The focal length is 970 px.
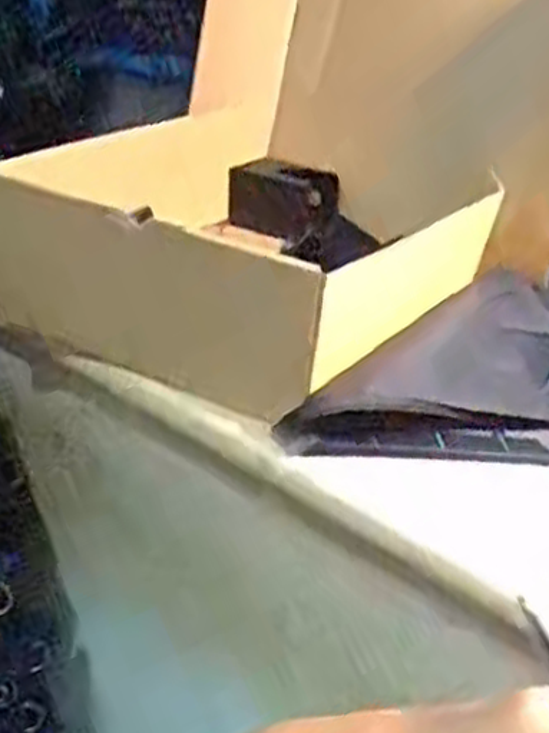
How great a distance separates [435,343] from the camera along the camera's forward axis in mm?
641

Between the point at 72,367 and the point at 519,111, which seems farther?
the point at 519,111

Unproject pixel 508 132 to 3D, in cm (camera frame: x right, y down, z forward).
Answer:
(22.7, -22.4, 97.4)

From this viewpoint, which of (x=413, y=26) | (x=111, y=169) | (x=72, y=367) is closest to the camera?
(x=72, y=367)

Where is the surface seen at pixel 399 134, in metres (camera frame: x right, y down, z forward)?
(0.122, -0.224, 0.982)

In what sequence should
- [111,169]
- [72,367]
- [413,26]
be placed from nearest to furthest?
[72,367]
[111,169]
[413,26]

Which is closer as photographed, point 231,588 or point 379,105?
point 231,588

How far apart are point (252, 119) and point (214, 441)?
0.384 meters

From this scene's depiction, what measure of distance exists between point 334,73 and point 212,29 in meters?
0.122

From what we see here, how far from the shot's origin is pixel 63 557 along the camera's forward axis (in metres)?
0.760

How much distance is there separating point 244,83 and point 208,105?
0.051 meters

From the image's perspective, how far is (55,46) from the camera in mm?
1086

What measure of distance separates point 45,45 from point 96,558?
611mm

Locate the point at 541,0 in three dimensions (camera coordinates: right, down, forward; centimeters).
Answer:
(23.4, -31.7, 89.4)

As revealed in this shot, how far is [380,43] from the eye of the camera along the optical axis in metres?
0.926

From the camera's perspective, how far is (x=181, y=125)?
82.6cm

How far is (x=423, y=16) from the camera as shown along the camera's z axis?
912 mm

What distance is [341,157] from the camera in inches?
39.12

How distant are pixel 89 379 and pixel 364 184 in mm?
453

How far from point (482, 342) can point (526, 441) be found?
0.344 ft

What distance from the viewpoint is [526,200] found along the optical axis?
1.004 metres

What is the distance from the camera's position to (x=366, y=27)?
91.4 cm

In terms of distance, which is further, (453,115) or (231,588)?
(453,115)
